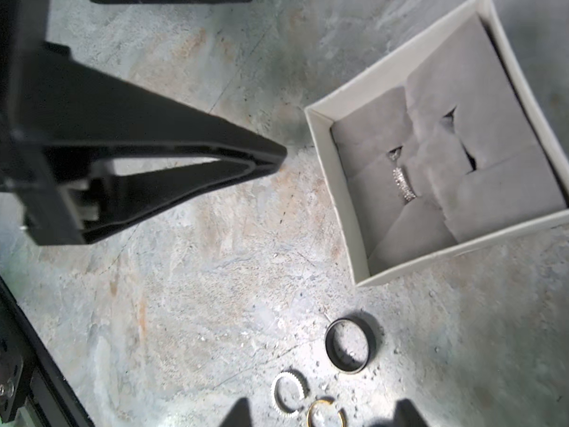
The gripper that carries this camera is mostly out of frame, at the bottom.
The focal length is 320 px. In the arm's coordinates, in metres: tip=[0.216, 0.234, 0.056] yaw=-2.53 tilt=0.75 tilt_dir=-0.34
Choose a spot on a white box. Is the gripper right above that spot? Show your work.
White box: at (386, 74)
Where the gripper would land: (378, 372)
Gap right in the image ~ 0.016 m
Gap up in the image ~ 0.112 m
Image right, in the arm's axes = (cos(yaw), sin(yaw)) = (cos(-2.53), sin(-2.53)) = (-0.819, -0.574)
Image up, in the arm's axes = (-sin(yaw), cos(yaw)) = (0.574, -0.819)
Move = gap right * image right + gap up * image up = 0.016 * (-0.819, -0.574) + 0.112 * (0.574, -0.819) = (0.051, -0.101) m
New position = tip + move = (0.216, 0.234) + (0.051, -0.101) = (0.267, 0.133) m
Distance to move = sqrt(0.051**2 + (-0.101)**2) = 0.113 m
Lined up (within 0.02 m)? 0.113 >= 0.02, so no
